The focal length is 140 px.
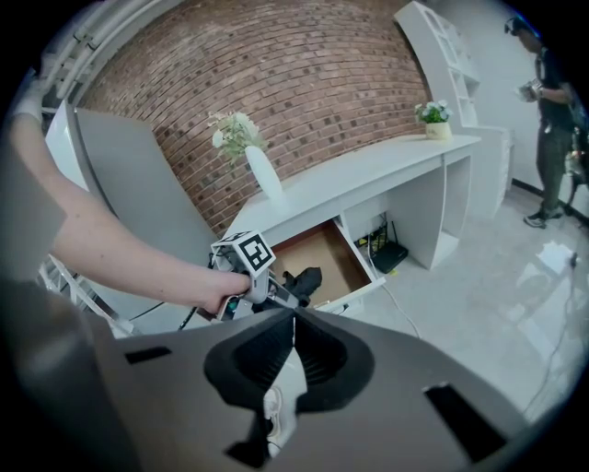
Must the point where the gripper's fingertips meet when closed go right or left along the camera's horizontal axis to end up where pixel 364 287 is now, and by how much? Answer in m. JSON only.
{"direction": "right", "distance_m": 0.154}

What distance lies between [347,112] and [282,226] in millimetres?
918

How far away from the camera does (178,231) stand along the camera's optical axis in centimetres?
53.7

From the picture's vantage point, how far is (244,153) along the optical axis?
0.464 meters

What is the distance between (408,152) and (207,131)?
3.224ft

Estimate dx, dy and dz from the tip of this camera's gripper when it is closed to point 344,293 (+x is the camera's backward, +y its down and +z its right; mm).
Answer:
(-302, 124, 164)

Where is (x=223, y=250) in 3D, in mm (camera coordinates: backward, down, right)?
(-218, 21, -120)

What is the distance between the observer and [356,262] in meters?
0.388

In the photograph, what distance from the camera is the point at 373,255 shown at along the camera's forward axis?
93.2 centimetres

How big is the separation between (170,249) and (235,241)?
497mm

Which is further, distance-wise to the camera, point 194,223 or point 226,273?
point 194,223

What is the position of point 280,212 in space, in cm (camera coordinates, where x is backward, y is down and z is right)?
(-34.9, -6.3, -3.7)

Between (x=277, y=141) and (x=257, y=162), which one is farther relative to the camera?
(x=277, y=141)

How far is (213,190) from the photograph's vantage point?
77.0 centimetres

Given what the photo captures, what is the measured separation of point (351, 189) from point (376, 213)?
2.497 ft

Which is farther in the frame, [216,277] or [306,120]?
[306,120]

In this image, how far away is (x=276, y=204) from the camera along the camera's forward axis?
0.432m

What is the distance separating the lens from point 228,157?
70.4cm

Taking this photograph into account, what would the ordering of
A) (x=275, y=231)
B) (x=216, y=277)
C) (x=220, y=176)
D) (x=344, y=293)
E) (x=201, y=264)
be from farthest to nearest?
(x=220, y=176) > (x=201, y=264) > (x=344, y=293) > (x=275, y=231) > (x=216, y=277)

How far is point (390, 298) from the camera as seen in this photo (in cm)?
68.0

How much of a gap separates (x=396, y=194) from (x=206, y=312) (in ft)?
3.368

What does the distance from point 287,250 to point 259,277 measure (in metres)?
0.351

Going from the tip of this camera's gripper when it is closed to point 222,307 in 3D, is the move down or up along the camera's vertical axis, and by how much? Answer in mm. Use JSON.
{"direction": "down", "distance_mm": 50}

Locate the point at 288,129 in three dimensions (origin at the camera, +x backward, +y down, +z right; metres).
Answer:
(-0.693, -0.628, -0.037)

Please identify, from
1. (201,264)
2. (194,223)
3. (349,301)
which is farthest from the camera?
(194,223)

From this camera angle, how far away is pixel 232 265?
0.230 m

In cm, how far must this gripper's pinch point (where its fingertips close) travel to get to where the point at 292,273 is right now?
39.9
